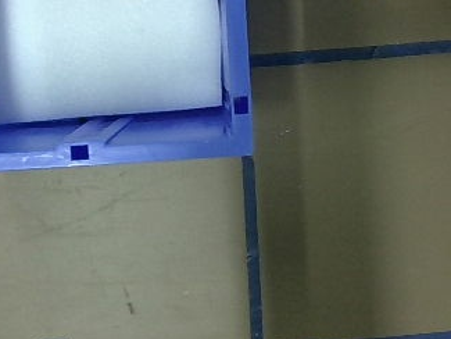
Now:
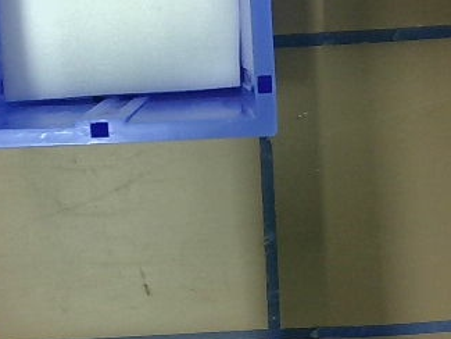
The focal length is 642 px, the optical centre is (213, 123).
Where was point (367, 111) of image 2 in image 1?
[347, 129]
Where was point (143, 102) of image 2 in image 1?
[126, 123]
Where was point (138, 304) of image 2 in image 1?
[124, 323]
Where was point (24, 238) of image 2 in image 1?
[10, 259]
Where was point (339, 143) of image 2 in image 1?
[320, 160]
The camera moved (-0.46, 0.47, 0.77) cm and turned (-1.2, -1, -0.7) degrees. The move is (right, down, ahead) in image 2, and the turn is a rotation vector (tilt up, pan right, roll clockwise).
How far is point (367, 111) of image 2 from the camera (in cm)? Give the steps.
Match in image 1: (347, 129)
Lens distortion: small
Without the rotation = (347, 129) rotated by (1.2, 1, 0.7) degrees = (359, 117)
Disparity in x = 359 - 367 = -8 px, too small to triangulate
Depth ≈ 50.5 cm
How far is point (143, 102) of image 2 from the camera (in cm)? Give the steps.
Match in image 1: (126, 123)
Lens distortion: small
Without the rotation = (126, 123) rotated by (1.2, 1, 0.7) degrees = (137, 109)
Disparity in y = 109 - 102 = 7 px, too small to triangulate
Depth ≈ 45.6 cm
